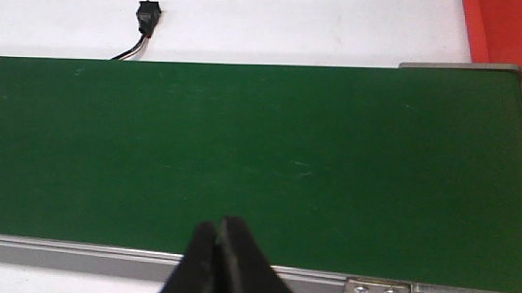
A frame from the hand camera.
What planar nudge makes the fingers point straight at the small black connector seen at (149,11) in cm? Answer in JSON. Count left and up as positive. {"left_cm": 7.3, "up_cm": 1.6}
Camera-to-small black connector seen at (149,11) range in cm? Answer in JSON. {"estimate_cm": 47.8}
